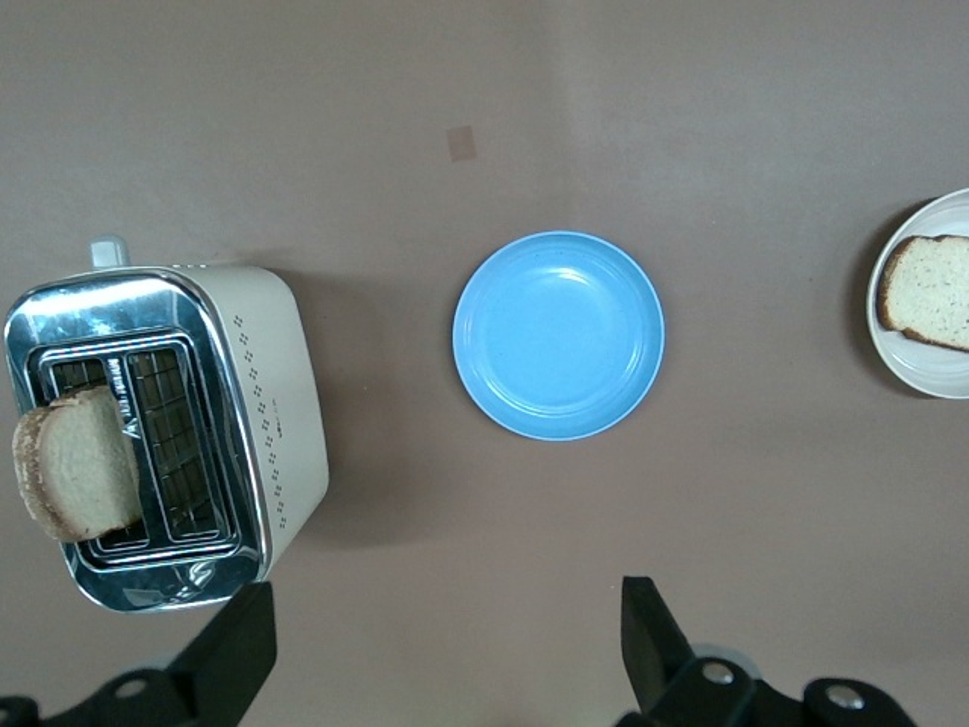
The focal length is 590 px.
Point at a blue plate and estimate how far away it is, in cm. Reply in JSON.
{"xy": [560, 333], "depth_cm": 56.7}
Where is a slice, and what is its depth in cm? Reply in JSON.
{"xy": [76, 465], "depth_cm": 38.6}
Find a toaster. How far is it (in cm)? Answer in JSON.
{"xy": [197, 347], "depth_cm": 39.4}
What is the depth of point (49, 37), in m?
0.529
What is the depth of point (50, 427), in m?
0.374
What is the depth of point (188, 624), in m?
0.633
